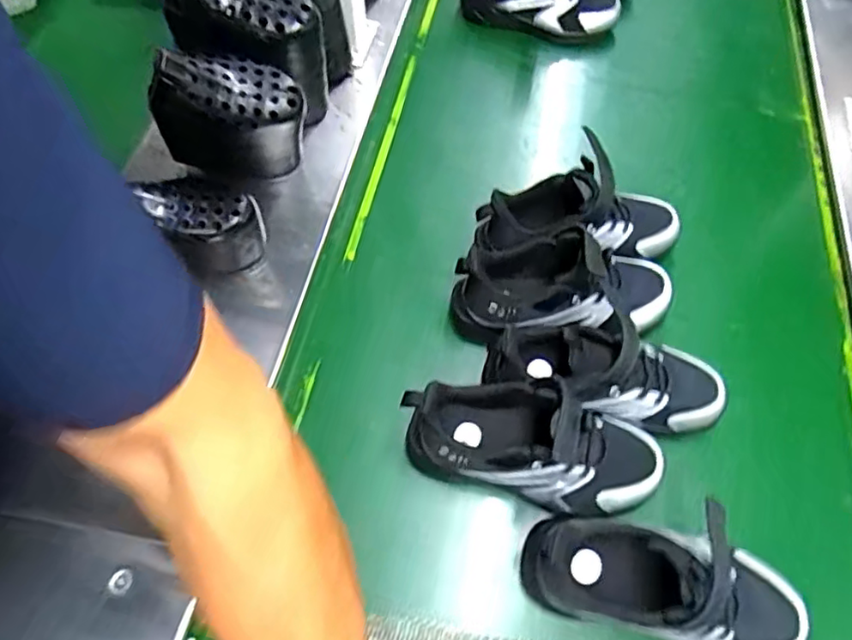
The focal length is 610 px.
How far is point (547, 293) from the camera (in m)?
0.55
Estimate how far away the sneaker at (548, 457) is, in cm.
51.5
